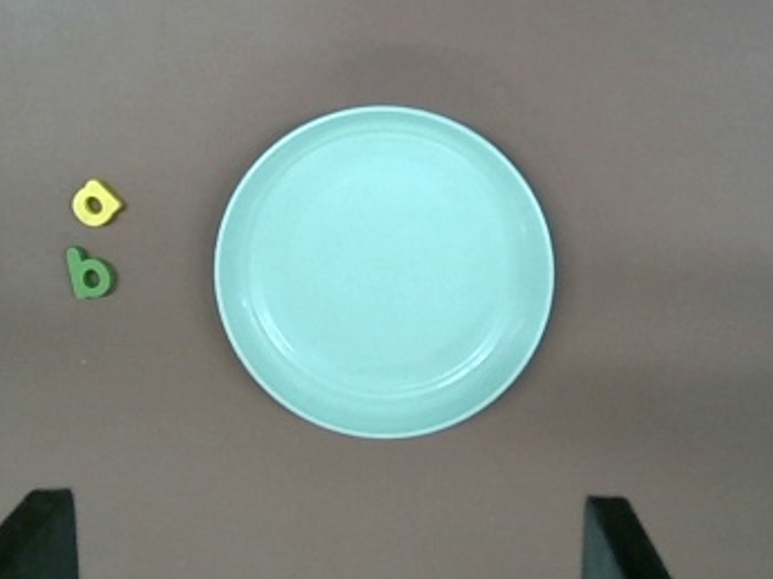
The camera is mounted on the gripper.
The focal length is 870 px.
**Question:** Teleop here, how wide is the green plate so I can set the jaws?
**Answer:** 200 millimeters

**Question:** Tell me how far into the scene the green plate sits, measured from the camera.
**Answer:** 527 millimeters

